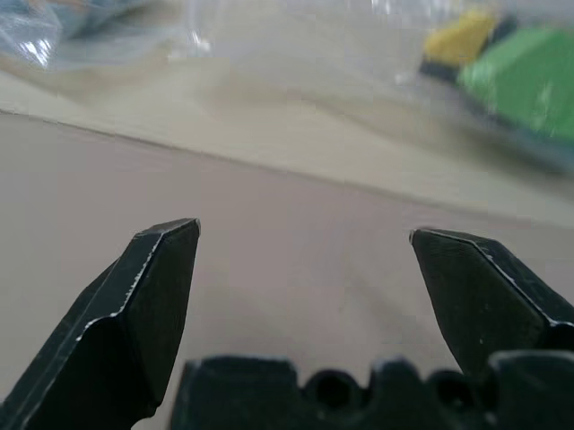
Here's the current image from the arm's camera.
- Estimate depth: point (537, 297). Answer in a sentence.
- The camera's distance to point (537, 297) comes out to 2.4 in.
- Give me the range from the camera to point (176, 315). Answer in a sentence.
- Point (176, 315) appears at a camera distance of 3.1 in.
- Work out which of point (434, 247) and point (522, 306) is closer to the camera. Answer in a sentence.
- Measured from the camera, the closer of point (434, 247) and point (522, 306) is point (522, 306).
- Tell me the distance from the viewpoint to point (528, 324). Answer in a sentence.
- Judging by eye, point (528, 324) is 2.4 in from the camera.
- 8.5 in — is point (436, 242) closer than that to the camera? Yes or no?
- yes
- Does point (449, 258) lie beyond 2 in of the camera? Yes or no?
- yes
